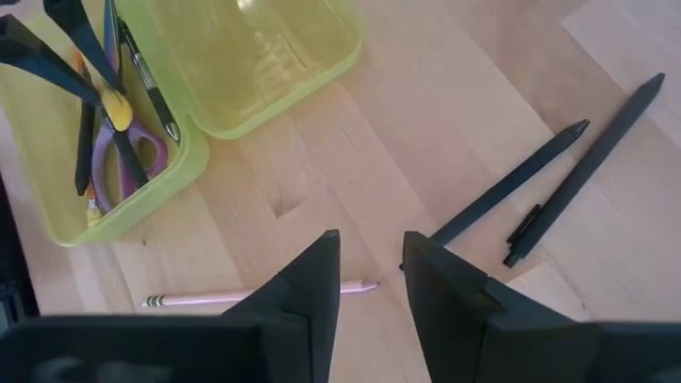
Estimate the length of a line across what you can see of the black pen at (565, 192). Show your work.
Actual size ≈ 14.7 cm
Opposite edges: (506, 264), (662, 74)
Size in the image = √((662 − 506)² + (264 − 74)²) = 246 px
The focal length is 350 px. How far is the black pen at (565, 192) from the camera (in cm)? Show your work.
Depth = focal length × actual size ÷ size in the image = 350 × 14.7 ÷ 246 = 20.9 cm
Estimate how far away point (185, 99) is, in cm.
27.9
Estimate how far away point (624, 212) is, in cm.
19.9
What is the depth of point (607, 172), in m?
0.20
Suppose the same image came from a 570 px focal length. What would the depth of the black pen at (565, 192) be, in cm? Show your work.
Depth = focal length × actual size ÷ size in the image = 570 × 14.7 ÷ 246 = 34.1 cm
